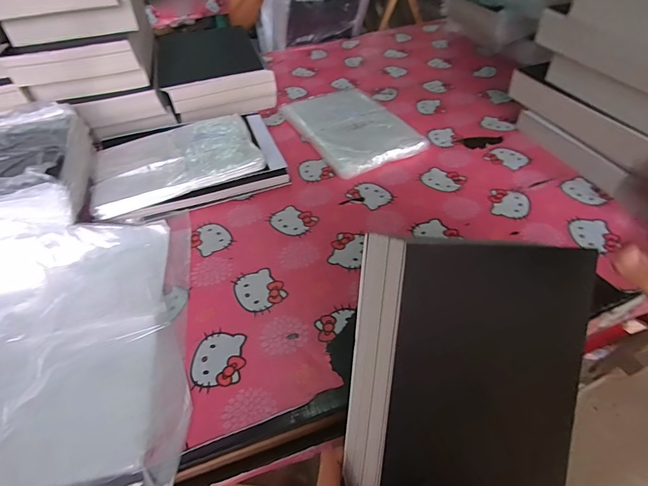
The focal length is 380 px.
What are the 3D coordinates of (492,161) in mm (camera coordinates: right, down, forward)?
(359, -175, 841)

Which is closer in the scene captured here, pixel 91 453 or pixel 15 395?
pixel 91 453

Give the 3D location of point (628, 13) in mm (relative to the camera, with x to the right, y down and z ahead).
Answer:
(517, -390, 680)

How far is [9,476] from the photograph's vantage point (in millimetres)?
412

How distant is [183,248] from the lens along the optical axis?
0.670 meters

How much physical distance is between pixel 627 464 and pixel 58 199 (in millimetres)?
1834

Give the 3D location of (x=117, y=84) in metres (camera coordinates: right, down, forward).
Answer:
(-0.483, -0.369, 0.866)

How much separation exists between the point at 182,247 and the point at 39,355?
0.262m

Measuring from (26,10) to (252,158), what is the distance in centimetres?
54.0

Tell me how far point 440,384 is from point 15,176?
74.5 centimetres

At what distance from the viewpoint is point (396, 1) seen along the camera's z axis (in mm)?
2504

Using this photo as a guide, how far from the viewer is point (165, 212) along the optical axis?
72.3 centimetres

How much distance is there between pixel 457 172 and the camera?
0.806 meters

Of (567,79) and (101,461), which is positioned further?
(567,79)

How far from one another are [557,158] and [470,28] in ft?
2.146

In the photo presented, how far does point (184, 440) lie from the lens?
44.7cm

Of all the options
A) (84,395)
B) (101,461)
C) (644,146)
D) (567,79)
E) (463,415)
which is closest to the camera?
(101,461)

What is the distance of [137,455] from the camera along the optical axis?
43.3 cm

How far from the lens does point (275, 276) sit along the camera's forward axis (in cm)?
62.5

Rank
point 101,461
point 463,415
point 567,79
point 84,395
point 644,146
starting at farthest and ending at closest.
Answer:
1. point 567,79
2. point 644,146
3. point 463,415
4. point 84,395
5. point 101,461

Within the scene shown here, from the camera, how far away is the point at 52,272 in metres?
0.613

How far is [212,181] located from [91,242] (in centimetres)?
24.4

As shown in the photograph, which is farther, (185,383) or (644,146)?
(644,146)
